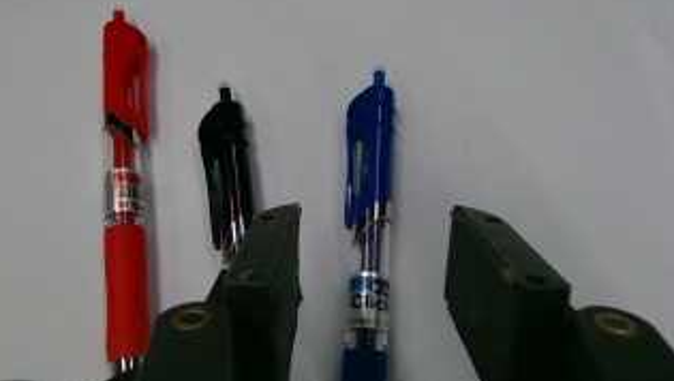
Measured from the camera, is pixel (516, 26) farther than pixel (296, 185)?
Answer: yes
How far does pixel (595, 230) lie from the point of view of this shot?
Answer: 14.3 centimeters
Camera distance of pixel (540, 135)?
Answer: 15.9 centimeters
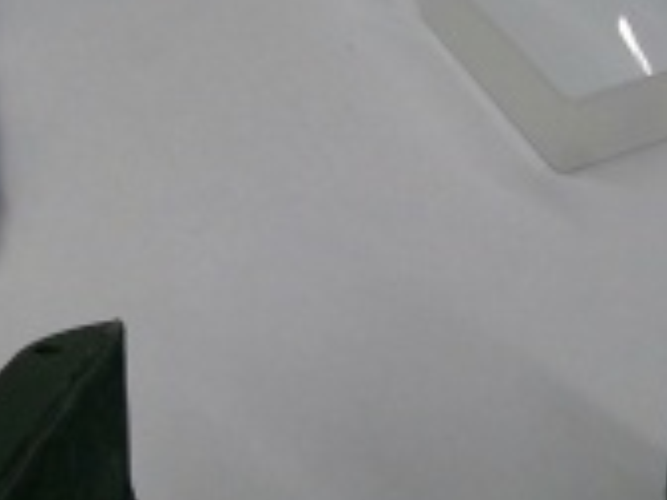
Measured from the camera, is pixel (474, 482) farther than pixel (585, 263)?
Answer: no
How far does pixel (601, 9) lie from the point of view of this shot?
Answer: 23.1 centimeters
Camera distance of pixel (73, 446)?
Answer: 7.9 centimeters
